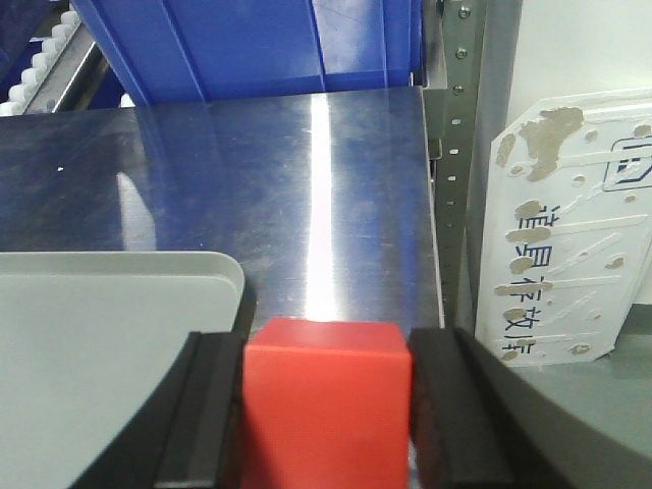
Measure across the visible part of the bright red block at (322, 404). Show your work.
Real span ≈ 3.1 cm
Opposite edges: (243, 403), (408, 406)
Apparent span = √((408 − 243)² + (406 − 403)²) = 165 px
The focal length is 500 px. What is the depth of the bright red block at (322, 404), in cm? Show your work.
Distance from the camera = focal length × real span ÷ apparent span = 500 × 3.1 ÷ 165 = 9.4 cm
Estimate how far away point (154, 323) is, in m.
0.34
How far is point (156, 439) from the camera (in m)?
0.08
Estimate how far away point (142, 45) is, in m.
0.49
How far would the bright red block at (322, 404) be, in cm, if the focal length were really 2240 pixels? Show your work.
Distance from the camera = focal length × real span ÷ apparent span = 2240 × 3.1 ÷ 165 = 42.1 cm
